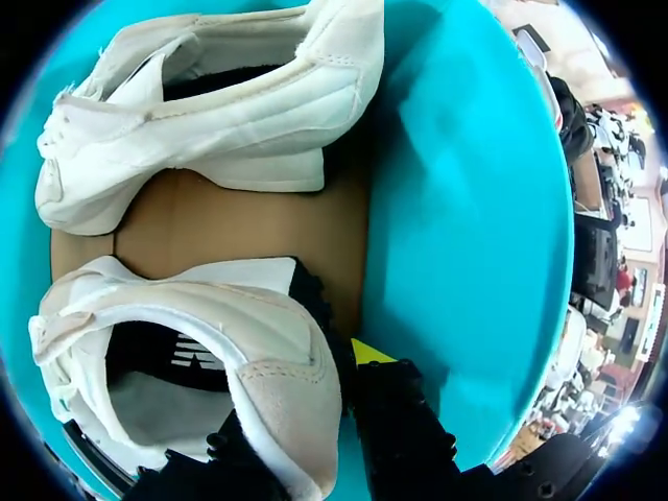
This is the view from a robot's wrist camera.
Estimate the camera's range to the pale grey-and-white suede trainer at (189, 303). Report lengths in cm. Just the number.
6.5
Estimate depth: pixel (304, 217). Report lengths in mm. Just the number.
149
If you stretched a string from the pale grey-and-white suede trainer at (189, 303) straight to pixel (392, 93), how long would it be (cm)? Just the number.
16.6
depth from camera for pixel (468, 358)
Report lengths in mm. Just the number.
61
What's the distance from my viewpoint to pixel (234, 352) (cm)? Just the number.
5.6
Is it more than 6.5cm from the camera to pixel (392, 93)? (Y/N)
Y
